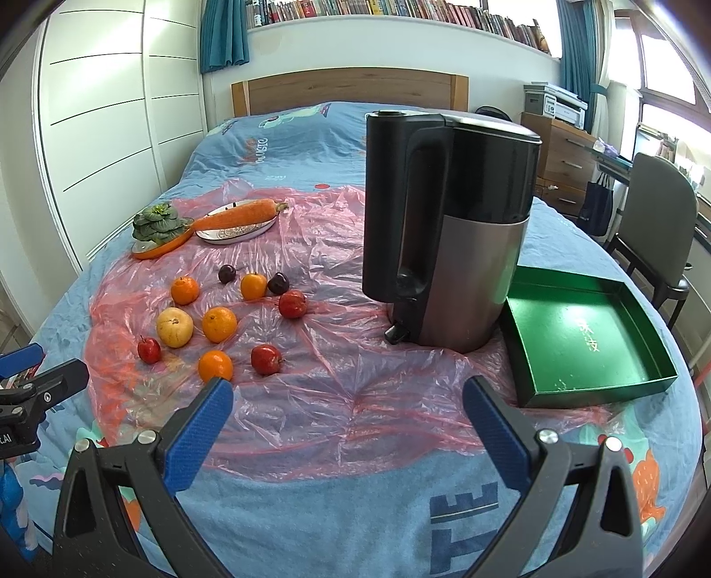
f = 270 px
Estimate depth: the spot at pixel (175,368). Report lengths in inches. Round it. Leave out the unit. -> 11
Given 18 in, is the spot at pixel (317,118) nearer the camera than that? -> No.
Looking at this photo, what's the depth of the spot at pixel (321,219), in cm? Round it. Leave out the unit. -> 52
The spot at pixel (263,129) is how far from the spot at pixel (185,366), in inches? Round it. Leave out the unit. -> 48
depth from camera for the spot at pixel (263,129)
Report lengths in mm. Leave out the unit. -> 1090
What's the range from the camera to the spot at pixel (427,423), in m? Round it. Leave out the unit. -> 0.22
